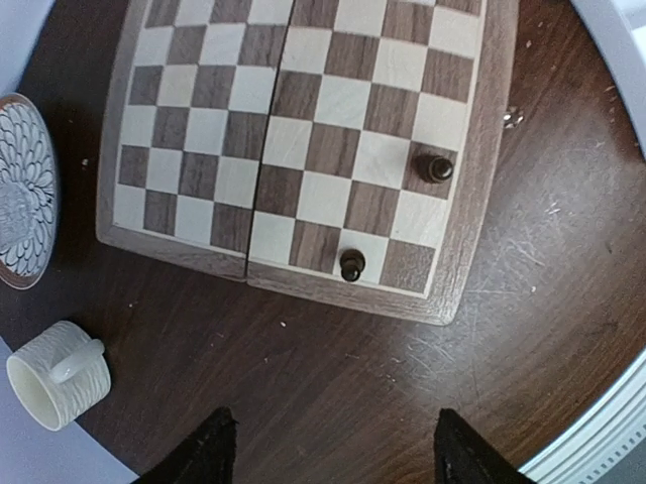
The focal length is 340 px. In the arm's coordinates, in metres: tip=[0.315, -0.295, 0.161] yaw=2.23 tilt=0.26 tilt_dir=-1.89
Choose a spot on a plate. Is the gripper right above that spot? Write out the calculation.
Plate: at (36, 222)
Where the gripper would land: (365, 293)
Offset right in the picture ≈ -0.340 m
Offset up in the picture ≈ 0.047 m
Picture right, in the arm's axes = (cos(yaw), sin(yaw)) = (cos(2.23), sin(2.23)) = (-0.612, 0.790)
Picture up, in the arm's axes = (-sin(yaw), cos(yaw)) = (-0.790, -0.612)
Move = offset right · picture right + offset up · picture up = -0.340 · (-0.612, 0.790) + 0.047 · (-0.790, -0.612) = (0.171, -0.297) m
Goal = tip + move = (0.315, -0.295) + (0.171, -0.297) = (0.486, -0.592) m
Length of the move = √(0.171² + (-0.297)²) = 0.343 m
Lined up (within 0.02 m)? 0.343 ≥ 0.02, so no
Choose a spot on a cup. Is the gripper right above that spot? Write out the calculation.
Cup: at (59, 373)
Where the gripper would land: (365, 293)
Offset right in the picture ≈ -0.265 m
Offset up in the picture ≈ -0.084 m
Picture right, in the arm's axes = (cos(yaw), sin(yaw)) = (cos(2.23), sin(2.23)) = (-0.612, 0.790)
Picture up, in the arm's axes = (-sin(yaw), cos(yaw)) = (-0.790, -0.612)
Move = offset right · picture right + offset up · picture up = -0.265 · (-0.612, 0.790) + (-0.084) · (-0.790, -0.612) = (0.229, -0.158) m
Goal = tip + move = (0.315, -0.295) + (0.229, -0.158) = (0.544, -0.453) m
Length of the move = √(0.229² + (-0.158)²) = 0.278 m
Lined up (within 0.02 m)? 0.278 ≥ 0.02, so no
